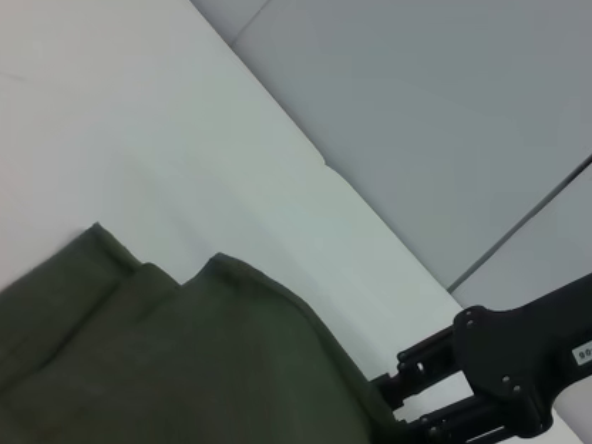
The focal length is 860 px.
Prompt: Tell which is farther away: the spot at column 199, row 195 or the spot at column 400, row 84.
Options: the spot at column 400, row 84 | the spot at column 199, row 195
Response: the spot at column 400, row 84

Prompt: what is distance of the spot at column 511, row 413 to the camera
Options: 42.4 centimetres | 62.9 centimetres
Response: 42.4 centimetres

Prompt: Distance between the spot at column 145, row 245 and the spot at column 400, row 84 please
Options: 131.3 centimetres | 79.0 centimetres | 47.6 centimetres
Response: 47.6 centimetres

